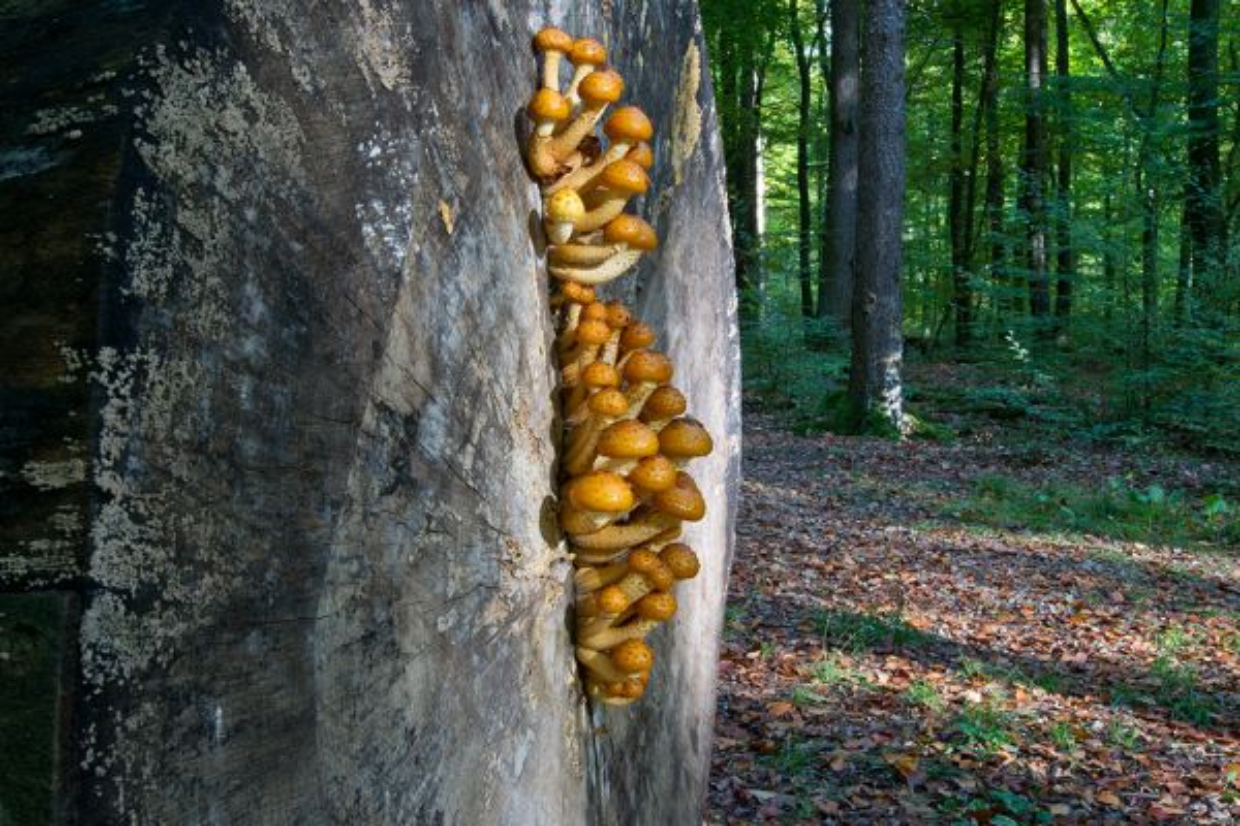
In the real world, how long is the cluster of mushrooms?
Answer:
The span of the cluster of mushrooms along its longest direction is 48.8 cm.
Does the mushroom stem near column 600, row 269 measure less than 3.2 cm from side to side?
Answer:
yes
How far are the cluster of mushrooms near column 608, row 376 and the mushroom stem near column 600, row 269 from each other?
Answer:
Between the cluster of mushrooms near column 608, row 376 and the mushroom stem near column 600, row 269, the distance is 8.9 cm.
